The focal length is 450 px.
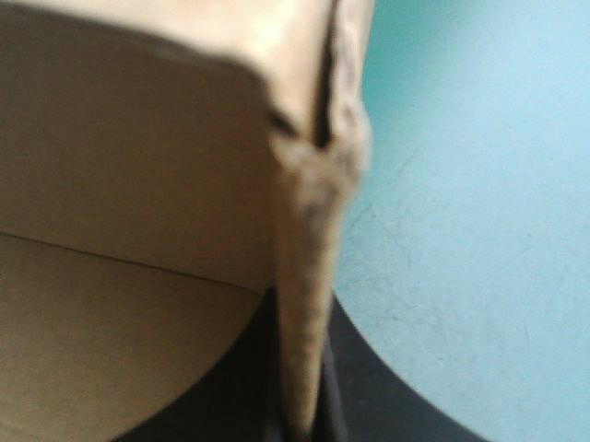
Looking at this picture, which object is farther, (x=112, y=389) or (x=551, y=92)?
(x=551, y=92)

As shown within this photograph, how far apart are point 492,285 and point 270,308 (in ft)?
0.56

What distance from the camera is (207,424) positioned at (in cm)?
6.2

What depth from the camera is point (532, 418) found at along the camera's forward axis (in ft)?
0.66

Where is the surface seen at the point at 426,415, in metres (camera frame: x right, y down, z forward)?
(0.019, 0.031, 0.066)

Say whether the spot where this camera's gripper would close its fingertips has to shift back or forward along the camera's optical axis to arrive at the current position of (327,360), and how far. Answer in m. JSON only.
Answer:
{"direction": "back", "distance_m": 0.038}

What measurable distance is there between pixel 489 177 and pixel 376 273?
3.84 inches

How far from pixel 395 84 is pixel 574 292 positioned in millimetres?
169

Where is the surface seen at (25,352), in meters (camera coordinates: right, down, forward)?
(-0.123, 0.070, 0.210)

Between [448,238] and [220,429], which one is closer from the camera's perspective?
[220,429]

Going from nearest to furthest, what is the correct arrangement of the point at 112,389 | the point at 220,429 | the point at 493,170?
the point at 220,429 → the point at 112,389 → the point at 493,170

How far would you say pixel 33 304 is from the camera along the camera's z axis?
0.719ft

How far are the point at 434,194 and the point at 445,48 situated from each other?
13.4 cm

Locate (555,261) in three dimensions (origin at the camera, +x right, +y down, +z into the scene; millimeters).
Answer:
(139, 33, 244)

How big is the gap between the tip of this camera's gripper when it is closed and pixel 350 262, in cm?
12.3

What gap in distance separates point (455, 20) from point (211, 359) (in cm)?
30.6

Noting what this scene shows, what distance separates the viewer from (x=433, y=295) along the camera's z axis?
0.23m

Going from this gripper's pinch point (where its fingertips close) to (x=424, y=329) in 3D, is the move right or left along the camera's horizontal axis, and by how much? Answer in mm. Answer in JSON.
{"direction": "right", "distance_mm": 62}

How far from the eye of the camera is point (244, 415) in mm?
65

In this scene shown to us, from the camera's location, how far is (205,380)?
0.249 feet

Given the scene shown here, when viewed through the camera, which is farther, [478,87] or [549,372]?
[478,87]

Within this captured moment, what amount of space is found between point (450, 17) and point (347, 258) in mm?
228

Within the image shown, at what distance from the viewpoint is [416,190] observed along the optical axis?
268mm

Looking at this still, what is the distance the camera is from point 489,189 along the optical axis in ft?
0.88

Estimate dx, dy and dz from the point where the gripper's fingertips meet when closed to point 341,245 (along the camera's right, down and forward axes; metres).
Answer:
(0.024, -0.007, 0.123)

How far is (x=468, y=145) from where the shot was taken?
28.8 centimetres

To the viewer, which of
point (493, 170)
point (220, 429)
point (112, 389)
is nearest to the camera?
point (220, 429)
